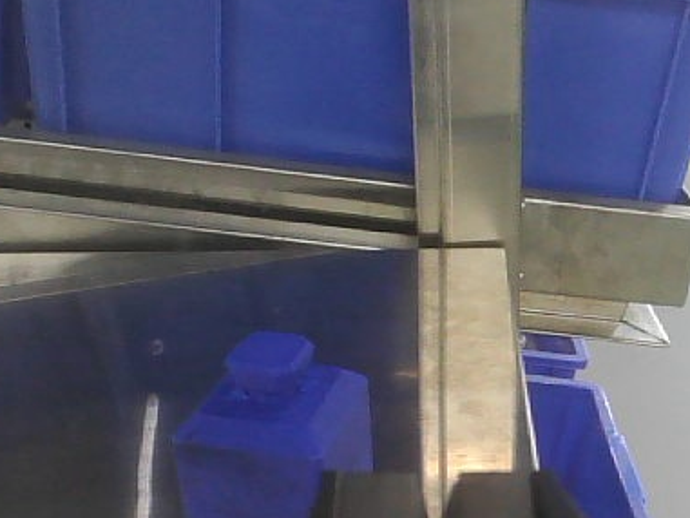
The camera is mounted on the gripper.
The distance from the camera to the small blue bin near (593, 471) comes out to one hundred nine centimetres.
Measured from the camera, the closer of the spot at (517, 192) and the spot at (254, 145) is the spot at (517, 192).
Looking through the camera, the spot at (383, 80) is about fifty-seven centimetres away.
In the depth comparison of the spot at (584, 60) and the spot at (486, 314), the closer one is the spot at (486, 314).
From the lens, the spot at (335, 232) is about fifty-seven centimetres away.
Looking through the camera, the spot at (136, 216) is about fifty-seven centimetres away.
